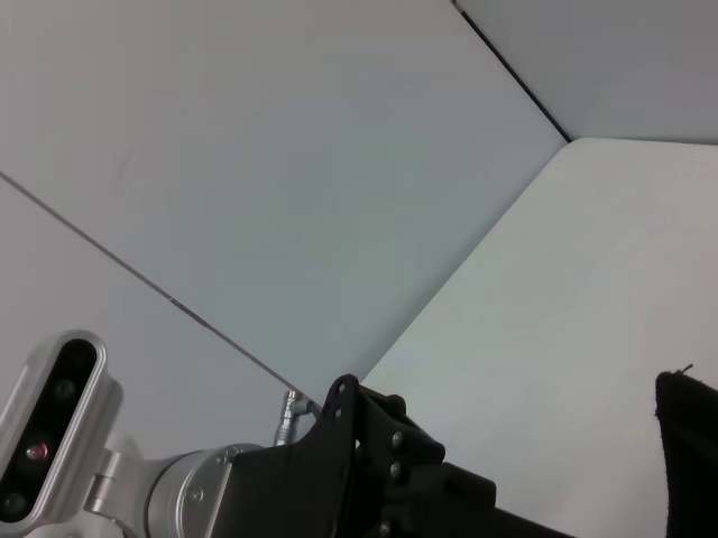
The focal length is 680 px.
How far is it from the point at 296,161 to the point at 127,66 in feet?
0.565

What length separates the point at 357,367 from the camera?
75.0 cm

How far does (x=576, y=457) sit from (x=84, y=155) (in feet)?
1.551

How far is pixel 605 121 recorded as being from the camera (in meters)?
0.683

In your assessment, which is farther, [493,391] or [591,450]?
[493,391]

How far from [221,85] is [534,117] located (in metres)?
0.340

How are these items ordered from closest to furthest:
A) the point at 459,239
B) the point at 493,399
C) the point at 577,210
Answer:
the point at 493,399 < the point at 577,210 < the point at 459,239

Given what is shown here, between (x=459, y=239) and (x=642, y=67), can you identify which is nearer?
(x=642, y=67)

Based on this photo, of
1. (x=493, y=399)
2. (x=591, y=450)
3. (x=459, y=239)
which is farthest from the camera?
(x=459, y=239)

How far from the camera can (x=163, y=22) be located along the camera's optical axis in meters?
0.597

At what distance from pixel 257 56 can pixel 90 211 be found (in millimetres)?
207

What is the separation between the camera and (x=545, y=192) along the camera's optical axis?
723 mm

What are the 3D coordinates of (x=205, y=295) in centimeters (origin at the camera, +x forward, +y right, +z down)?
(67.2, -15.9, 2.4)

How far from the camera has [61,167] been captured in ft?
1.963

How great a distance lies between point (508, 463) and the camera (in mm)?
512

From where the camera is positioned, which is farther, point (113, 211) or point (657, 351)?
point (113, 211)

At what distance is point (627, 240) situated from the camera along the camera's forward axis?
57.5cm

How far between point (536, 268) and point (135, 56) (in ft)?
1.340

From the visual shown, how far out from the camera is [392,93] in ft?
2.253

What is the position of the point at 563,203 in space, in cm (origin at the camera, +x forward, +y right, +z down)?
(68.3, 19.7, -6.7)

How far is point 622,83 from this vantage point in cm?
61.1

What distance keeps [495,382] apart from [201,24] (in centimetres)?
40.7

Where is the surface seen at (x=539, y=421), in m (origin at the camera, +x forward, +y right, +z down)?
(0.514, 0.130, 0.114)
